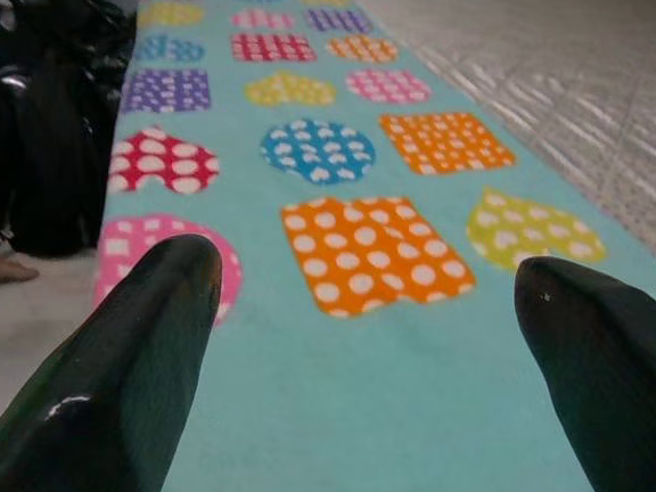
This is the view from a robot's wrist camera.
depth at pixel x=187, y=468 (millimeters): 249
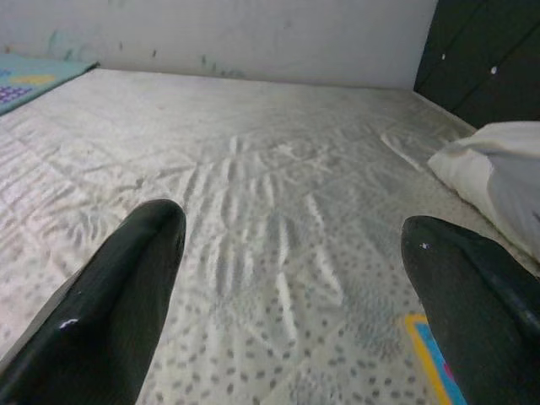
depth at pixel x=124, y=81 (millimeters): 1164
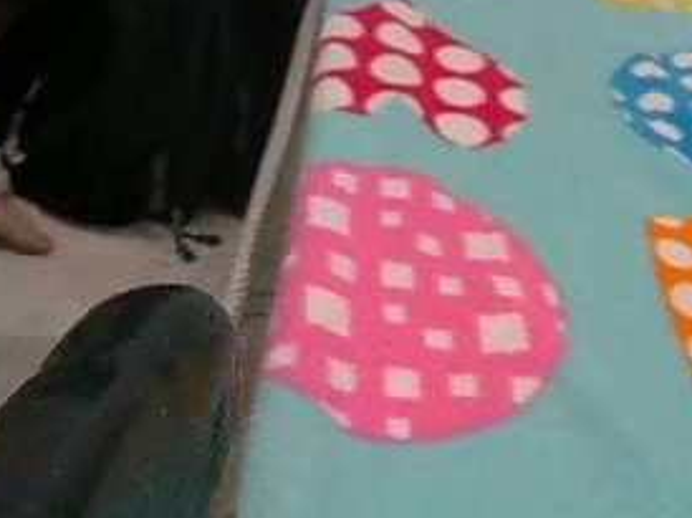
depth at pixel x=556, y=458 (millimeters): 325
